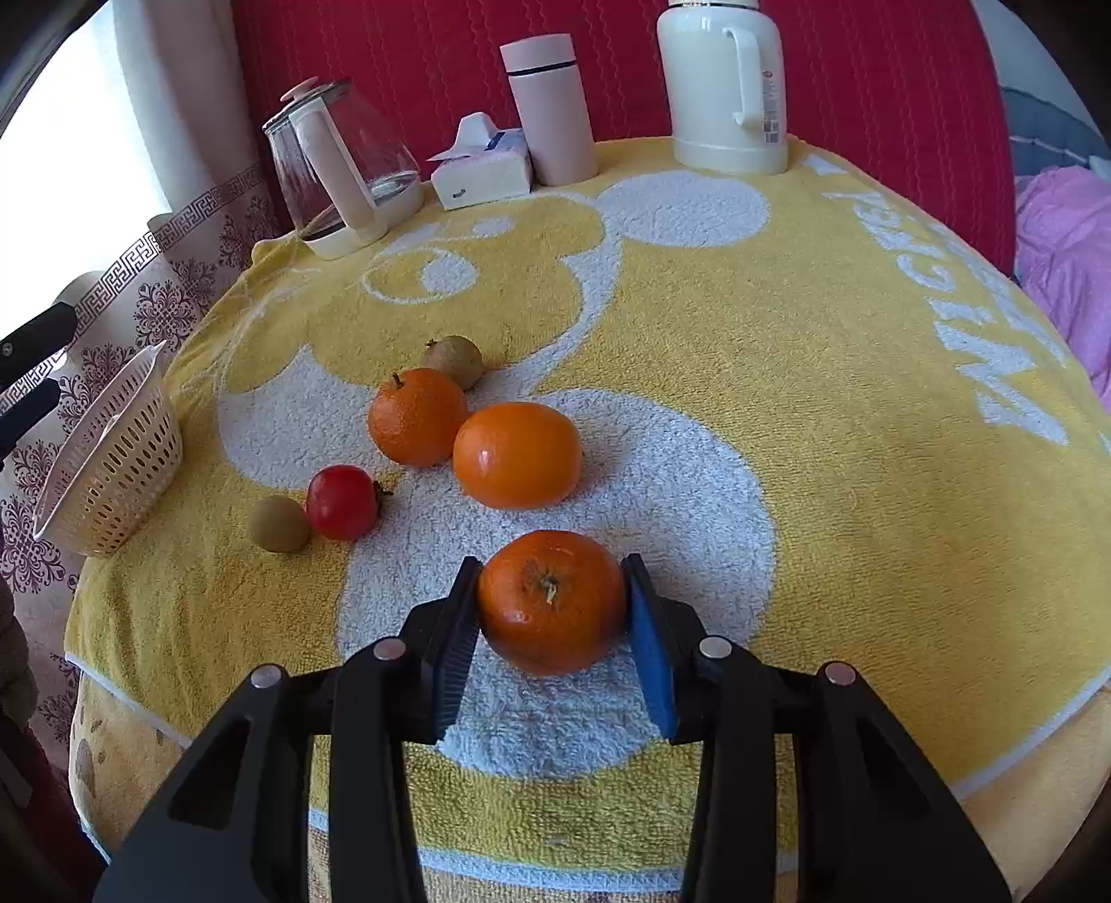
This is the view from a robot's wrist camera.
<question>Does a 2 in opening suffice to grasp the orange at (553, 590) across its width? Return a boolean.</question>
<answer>true</answer>
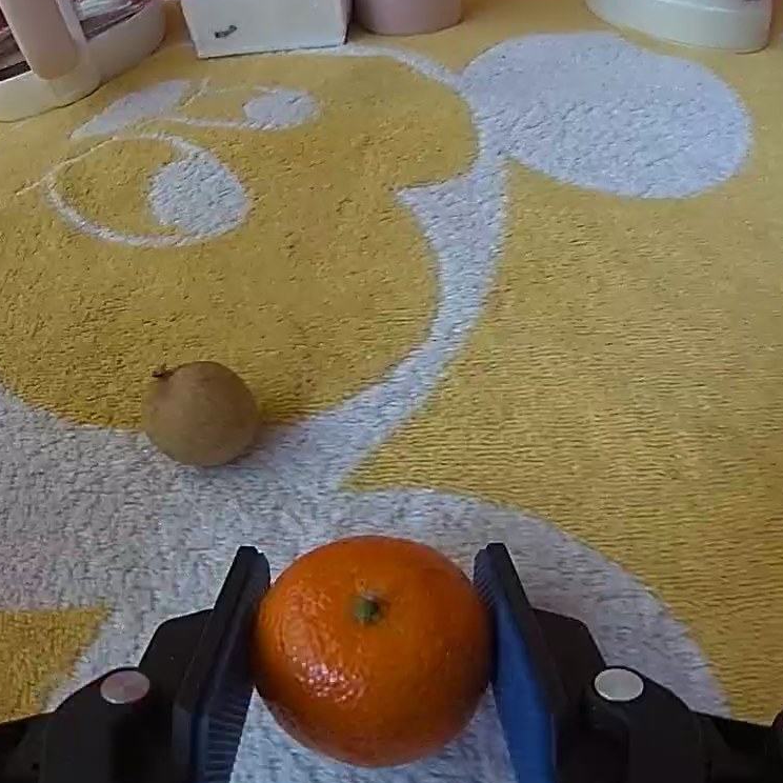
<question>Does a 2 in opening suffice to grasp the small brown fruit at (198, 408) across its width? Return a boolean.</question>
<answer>true</answer>
